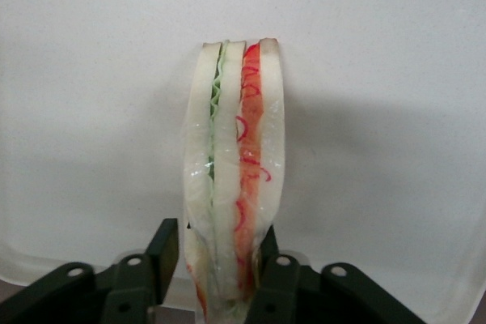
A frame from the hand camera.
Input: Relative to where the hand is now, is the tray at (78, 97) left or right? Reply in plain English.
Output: Pretty sure it's left.
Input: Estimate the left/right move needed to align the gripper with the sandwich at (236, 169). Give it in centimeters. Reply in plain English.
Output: 0.9 cm to the right.
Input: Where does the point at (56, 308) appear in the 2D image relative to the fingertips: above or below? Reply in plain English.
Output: In the 2D image, the point at (56, 308) is below the fingertips.
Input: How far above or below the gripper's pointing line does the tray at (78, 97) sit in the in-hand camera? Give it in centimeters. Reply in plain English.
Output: Approximately 6.8 cm up.
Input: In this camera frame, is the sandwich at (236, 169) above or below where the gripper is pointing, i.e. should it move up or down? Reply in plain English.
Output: Move up in the image.
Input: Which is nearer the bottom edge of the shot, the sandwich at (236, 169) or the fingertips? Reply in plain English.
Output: The fingertips are nearer the bottom of the shot than the sandwich at (236, 169).
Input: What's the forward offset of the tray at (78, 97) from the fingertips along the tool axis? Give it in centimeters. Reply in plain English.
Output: 5.6 cm in the pointing direction.
